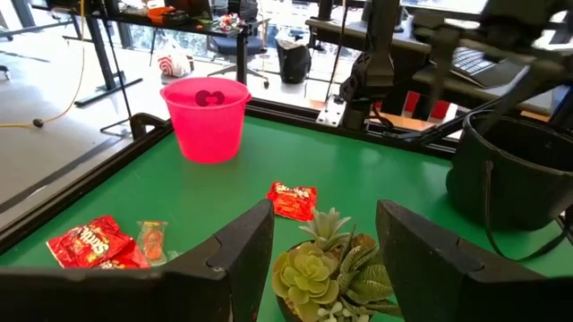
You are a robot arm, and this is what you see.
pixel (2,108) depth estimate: 231 cm
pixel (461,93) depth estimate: 81 cm
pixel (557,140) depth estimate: 45 cm
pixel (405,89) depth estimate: 93 cm
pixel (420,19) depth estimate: 31 cm
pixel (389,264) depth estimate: 9 cm
